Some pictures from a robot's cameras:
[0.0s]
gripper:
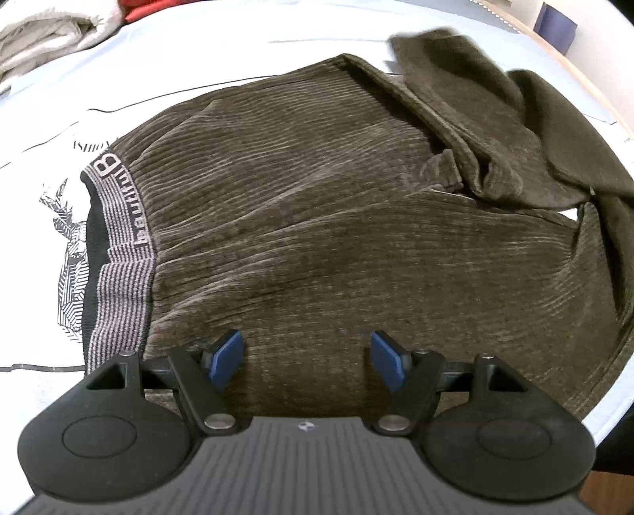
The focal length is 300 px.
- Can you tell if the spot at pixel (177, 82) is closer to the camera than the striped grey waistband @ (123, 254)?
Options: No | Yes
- No
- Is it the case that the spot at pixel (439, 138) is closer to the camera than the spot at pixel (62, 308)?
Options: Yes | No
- No
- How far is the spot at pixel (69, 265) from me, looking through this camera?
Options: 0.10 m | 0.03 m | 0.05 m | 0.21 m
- 0.21 m
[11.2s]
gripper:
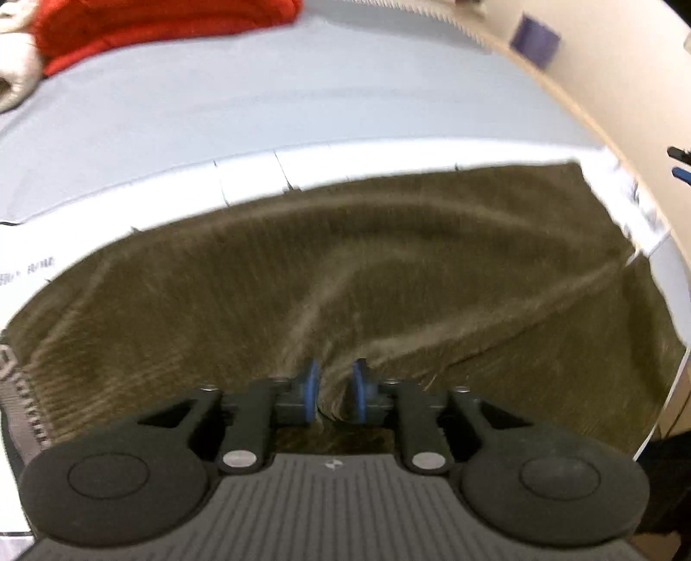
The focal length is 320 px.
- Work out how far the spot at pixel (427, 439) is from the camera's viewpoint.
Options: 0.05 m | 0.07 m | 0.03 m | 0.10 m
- 0.07 m
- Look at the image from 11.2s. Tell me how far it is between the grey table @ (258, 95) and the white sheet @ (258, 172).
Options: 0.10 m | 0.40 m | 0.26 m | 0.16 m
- 0.16 m
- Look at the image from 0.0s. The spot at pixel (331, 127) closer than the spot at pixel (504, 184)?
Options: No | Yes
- No
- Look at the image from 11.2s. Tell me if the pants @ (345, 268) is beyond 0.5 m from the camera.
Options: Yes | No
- No
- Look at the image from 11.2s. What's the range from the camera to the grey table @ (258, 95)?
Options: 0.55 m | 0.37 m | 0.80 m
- 0.37 m
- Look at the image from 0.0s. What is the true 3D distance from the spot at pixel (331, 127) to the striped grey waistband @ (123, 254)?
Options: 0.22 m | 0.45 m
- 0.22 m
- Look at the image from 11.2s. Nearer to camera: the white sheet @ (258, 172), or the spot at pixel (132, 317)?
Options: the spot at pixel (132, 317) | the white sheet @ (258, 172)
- the spot at pixel (132, 317)
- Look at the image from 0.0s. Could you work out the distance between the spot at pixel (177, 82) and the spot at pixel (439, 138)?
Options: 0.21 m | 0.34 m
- 0.34 m
